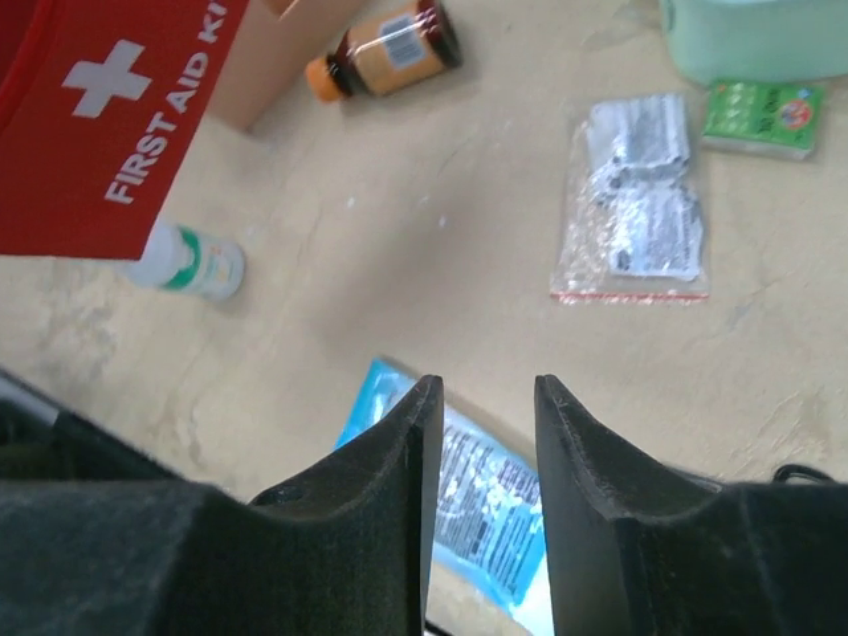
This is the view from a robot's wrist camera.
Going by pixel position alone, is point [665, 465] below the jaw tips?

yes

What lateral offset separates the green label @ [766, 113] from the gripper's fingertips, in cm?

right 15

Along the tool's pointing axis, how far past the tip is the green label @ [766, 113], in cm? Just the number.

20

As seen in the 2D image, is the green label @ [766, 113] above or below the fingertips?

above

